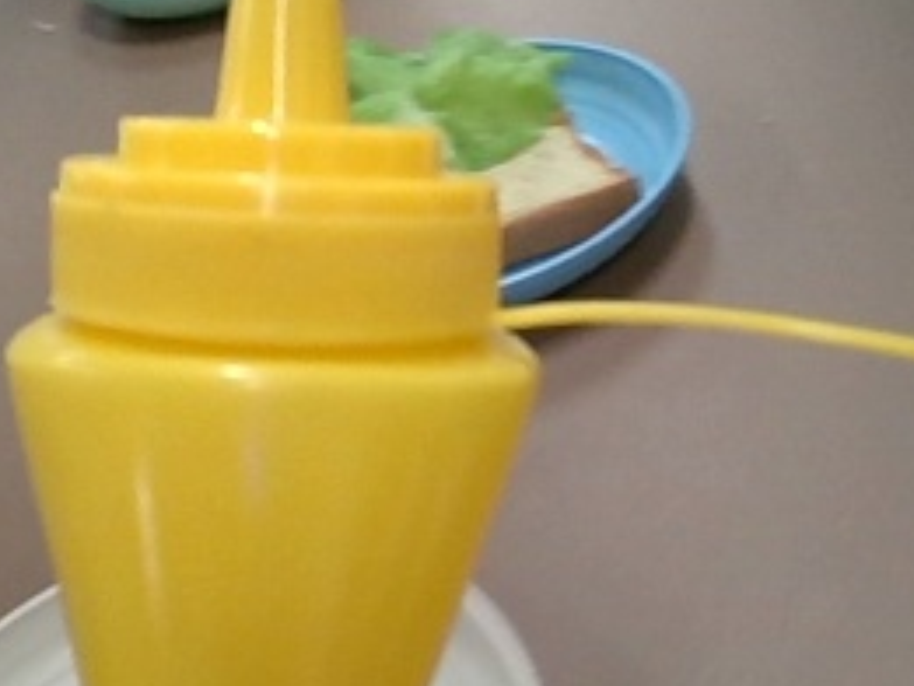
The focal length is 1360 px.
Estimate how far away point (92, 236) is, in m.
0.10
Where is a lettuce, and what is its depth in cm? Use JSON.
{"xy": [478, 85], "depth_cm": 55.0}
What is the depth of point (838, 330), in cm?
44.2
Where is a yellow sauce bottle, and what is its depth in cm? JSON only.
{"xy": [274, 393], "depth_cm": 9.9}
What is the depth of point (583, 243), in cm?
51.7
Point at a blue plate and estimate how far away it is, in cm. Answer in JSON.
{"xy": [625, 103], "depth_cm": 56.4}
